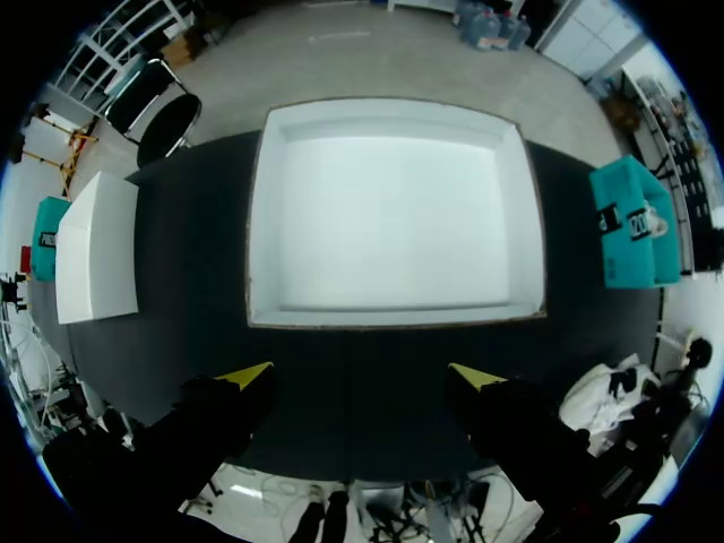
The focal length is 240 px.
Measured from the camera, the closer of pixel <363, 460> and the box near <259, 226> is the box near <259, 226>.
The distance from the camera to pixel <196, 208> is 35.0 centimeters.
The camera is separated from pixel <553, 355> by 34.5 centimeters.
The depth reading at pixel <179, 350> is 34.8 centimeters.
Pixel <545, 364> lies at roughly 34.5 centimeters from the camera.
